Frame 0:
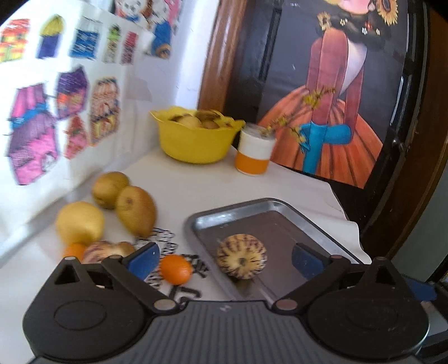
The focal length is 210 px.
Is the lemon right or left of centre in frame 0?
Left.
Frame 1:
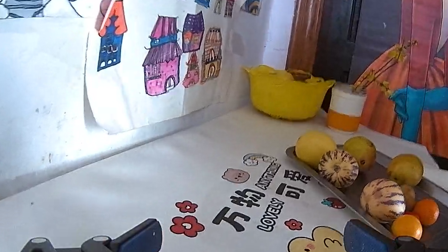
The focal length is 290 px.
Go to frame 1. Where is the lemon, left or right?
Right.
